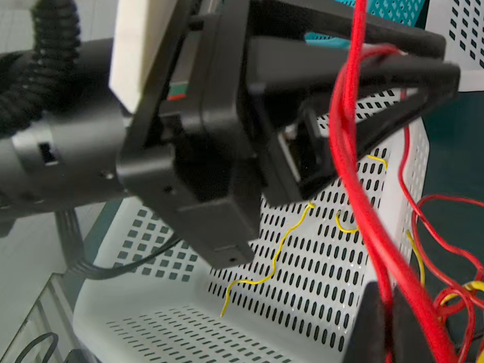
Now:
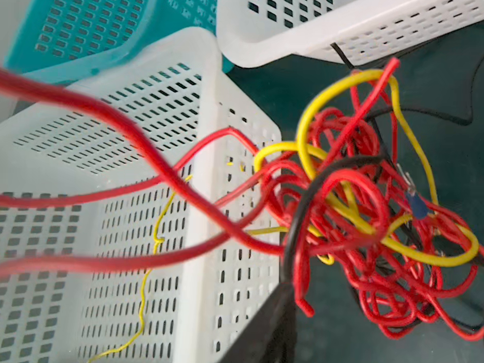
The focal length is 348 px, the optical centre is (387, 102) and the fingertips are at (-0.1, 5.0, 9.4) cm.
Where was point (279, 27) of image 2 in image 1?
[468, 57]
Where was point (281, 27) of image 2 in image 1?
[467, 57]
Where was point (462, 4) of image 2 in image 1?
out of view
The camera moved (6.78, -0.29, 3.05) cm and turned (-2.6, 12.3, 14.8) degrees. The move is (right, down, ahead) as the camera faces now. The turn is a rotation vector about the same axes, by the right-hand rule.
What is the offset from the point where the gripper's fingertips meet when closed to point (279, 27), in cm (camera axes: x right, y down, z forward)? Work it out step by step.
In image 1: (468, 57)
Lens distortion: small
With the camera's turn undone = (468, 57) rotated by (2.6, -12.3, -14.8) degrees = (377, 33)
Disparity in x = 377 - 279 = 98 px
Pixels from centre = 377 - 387 = -10 px
Depth = (focal length * move right - pixels from centre * move ahead) / disparity = (348 * 6.78 - (-10) * 3.05) / 98 = (2359.44 - (-30.5)) / 98 = 2389.94 / 98 = 24.4 cm
Right of the camera ≈ -7.6 cm
Down from the camera ≈ -5.0 cm
From the fingertips = (right, down, depth) - fingertips = (-7.6, -5.0, 24.4) - (-0.1, 5.0, 9.4) = (-7.5, -10.0, 15.0) cm
Between the fingers? no
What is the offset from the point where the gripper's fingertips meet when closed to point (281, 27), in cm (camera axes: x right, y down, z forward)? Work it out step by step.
In image 1: (467, 57)
Lens distortion: small
With the camera's turn undone = (467, 57) rotated by (2.6, -12.3, -14.8) degrees = (376, 33)
Disparity in x = 376 - 281 = 95 px
Pixels from centre = 376 - 387 = -11 px
Depth = (focal length * move right - pixels from centre * move ahead) / disparity = (348 * 6.78 - (-11) * 3.05) / 95 = (2359.44 - (-33.55)) / 95 = 2392.99 / 95 = 25.2 cm
Right of the camera ≈ -7.7 cm
Down from the camera ≈ -5.1 cm
From the fingertips = (right, down, depth) - fingertips = (-7.7, -5.1, 25.2) - (-0.1, 5.0, 9.4) = (-7.6, -10.1, 15.8) cm
Between the fingers? no
